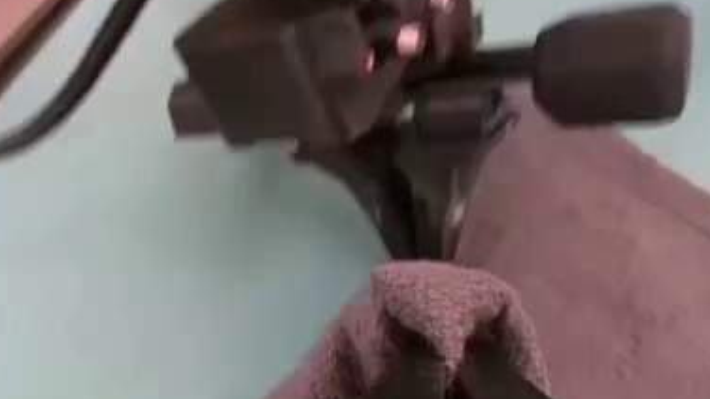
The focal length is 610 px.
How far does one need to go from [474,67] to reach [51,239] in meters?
0.184

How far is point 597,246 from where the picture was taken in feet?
0.898

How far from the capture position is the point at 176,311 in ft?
0.796

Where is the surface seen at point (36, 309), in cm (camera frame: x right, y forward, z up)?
(-12.4, 23.8, -4.3)

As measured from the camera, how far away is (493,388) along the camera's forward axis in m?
0.078

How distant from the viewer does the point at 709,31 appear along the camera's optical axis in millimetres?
363

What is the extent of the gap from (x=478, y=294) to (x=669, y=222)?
217 mm

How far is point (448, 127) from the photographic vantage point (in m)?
0.204

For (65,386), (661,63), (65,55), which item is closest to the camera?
(661,63)

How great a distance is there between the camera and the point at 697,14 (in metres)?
0.371

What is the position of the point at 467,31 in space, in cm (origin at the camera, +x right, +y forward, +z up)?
(3.7, 20.4, 5.4)

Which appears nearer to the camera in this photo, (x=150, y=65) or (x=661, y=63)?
(x=661, y=63)

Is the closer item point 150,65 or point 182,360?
point 182,360

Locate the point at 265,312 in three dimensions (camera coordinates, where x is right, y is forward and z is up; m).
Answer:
(-0.036, 0.243, -0.046)

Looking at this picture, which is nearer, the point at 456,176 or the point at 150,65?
the point at 456,176

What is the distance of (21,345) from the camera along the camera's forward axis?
9.02 inches

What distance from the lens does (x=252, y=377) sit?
228 mm

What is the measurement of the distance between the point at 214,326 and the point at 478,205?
0.425 feet

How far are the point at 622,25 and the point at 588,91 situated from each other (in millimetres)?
19

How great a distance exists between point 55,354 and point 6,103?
0.437ft

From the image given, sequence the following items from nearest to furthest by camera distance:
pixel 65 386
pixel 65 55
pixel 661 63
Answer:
1. pixel 661 63
2. pixel 65 386
3. pixel 65 55

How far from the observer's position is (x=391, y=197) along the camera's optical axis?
23.1cm

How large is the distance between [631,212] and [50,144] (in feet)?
0.888
